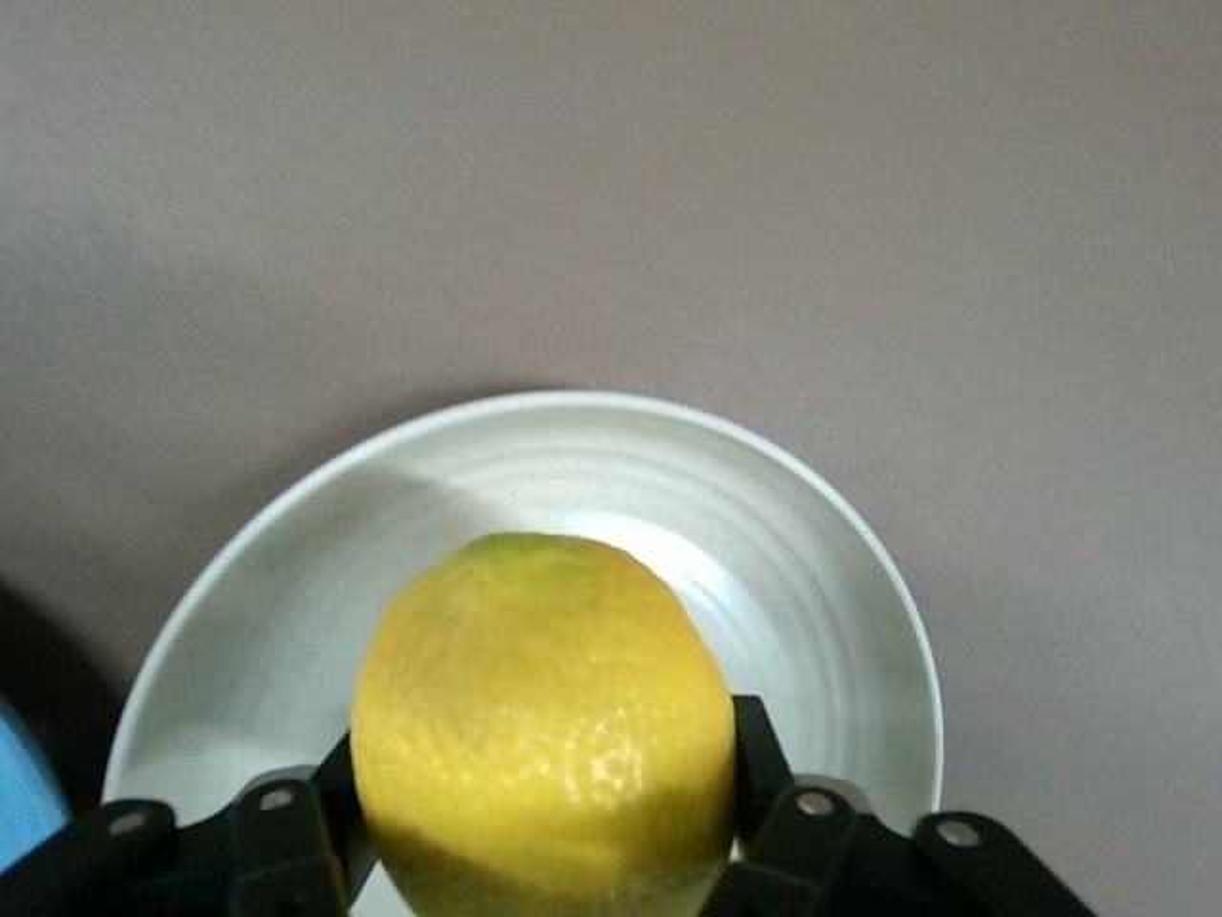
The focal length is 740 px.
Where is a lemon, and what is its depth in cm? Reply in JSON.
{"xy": [545, 707], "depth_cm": 9.9}
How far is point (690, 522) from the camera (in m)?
0.18
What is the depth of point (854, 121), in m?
0.20
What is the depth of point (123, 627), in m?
0.17
